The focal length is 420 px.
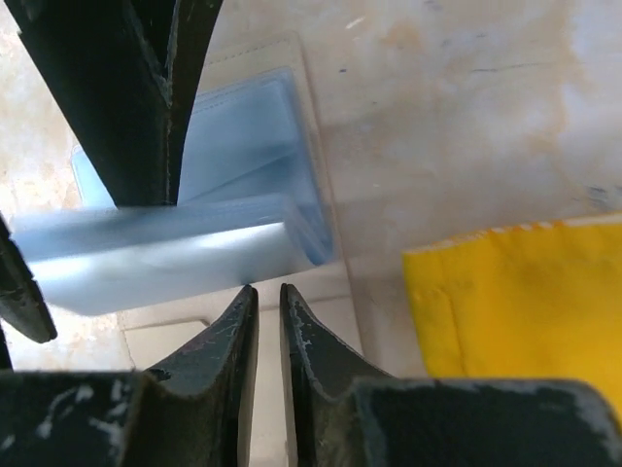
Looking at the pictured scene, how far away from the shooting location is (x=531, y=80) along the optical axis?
14.7 cm

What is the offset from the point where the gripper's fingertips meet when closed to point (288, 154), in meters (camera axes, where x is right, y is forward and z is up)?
(0.006, 0.010, 0.051)

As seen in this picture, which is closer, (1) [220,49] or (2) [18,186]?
(1) [220,49]

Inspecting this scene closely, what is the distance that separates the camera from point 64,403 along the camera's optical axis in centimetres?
3.0

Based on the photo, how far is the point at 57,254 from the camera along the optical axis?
4.63 inches

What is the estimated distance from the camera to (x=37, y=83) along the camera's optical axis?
17.7cm

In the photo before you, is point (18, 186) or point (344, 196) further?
point (18, 186)

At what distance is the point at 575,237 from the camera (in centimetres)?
14.6

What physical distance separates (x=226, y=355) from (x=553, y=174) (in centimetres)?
12.9

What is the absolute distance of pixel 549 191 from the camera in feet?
0.497

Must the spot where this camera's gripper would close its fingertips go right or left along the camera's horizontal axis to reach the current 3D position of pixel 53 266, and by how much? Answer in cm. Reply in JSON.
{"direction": "left", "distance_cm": 6.1}

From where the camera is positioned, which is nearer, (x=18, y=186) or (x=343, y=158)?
(x=343, y=158)

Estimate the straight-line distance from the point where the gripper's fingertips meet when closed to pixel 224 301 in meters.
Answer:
0.038

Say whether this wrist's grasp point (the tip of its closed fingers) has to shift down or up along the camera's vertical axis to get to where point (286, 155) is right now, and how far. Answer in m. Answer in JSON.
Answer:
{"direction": "up", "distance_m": 0.051}

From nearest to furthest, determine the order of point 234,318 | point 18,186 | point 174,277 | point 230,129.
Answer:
point 234,318 → point 174,277 → point 230,129 → point 18,186

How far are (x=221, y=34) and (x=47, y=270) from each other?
10.7cm

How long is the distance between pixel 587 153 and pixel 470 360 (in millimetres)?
80

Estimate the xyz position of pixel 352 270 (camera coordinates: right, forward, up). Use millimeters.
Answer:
(16, 167, -15)

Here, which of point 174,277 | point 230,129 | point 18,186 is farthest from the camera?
point 18,186

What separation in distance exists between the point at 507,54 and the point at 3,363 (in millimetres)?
267

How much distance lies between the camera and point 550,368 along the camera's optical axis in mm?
153

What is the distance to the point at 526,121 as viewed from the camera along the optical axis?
149 mm

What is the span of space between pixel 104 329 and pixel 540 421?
0.643 ft

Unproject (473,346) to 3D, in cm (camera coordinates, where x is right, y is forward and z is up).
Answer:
(5.2, 13.7, -3.6)

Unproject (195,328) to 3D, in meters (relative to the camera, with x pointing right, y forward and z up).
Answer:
(-0.051, 0.182, -0.042)

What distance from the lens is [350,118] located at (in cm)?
15.8
